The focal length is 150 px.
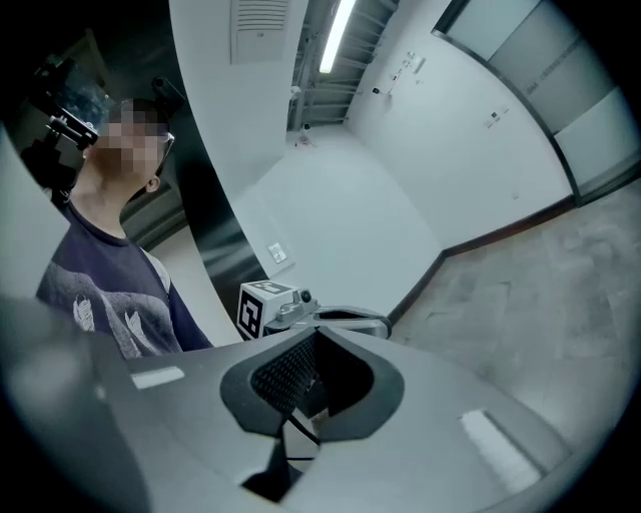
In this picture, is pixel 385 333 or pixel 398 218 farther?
pixel 398 218

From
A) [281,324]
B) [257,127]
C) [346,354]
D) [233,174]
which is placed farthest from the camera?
[233,174]

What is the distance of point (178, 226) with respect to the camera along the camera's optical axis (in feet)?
6.25

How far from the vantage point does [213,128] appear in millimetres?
951

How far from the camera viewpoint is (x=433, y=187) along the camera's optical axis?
1876mm

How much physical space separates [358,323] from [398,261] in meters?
2.06

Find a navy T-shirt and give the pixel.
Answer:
[106, 290]

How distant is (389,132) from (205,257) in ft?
9.78

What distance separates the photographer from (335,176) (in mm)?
2054

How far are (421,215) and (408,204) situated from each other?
31.1 centimetres

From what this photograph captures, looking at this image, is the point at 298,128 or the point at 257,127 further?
the point at 298,128

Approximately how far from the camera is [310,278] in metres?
1.61

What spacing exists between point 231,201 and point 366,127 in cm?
255.2

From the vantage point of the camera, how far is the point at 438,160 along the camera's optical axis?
160.8 cm

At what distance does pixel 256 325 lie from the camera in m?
0.17

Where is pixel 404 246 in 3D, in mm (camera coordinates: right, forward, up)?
(1211, 2017, 91)

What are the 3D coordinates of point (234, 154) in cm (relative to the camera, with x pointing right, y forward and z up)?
(-92.3, 136.5, 107.5)

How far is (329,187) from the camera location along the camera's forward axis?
197.5 cm
